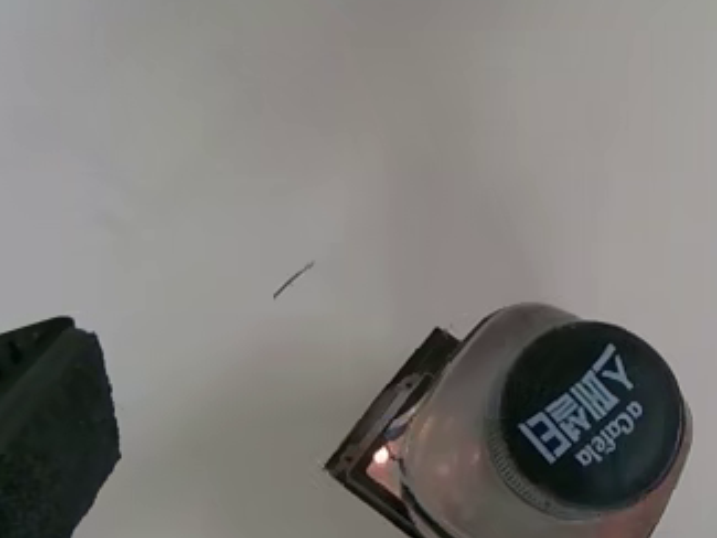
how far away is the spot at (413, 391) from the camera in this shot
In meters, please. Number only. 0.335
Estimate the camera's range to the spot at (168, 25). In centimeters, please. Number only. 38.4
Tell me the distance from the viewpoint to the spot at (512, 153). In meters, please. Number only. 0.362
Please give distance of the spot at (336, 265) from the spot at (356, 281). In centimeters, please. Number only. 1.0
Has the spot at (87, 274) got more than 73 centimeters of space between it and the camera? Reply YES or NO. NO
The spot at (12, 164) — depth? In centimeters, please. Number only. 36.6
